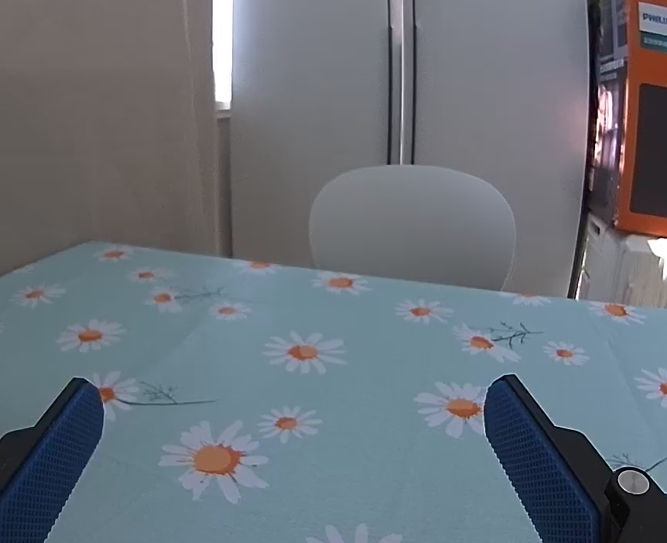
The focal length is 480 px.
The distance from the surface at (553, 252) to the surface at (290, 401) is 1095 millimetres.
The distance between the lens and the surface at (290, 401) is 311 millimetres.
Of the surface at (576, 108) and the surface at (246, 107), the one farther from the camera is the surface at (246, 107).
Looking at the surface at (227, 127) and the surface at (211, 127), the one further back is the surface at (227, 127).
The distance between the lens and the surface at (553, 252) is 1198 millimetres.
In this image, the depth of the surface at (240, 18) is roughly 1212 millimetres.
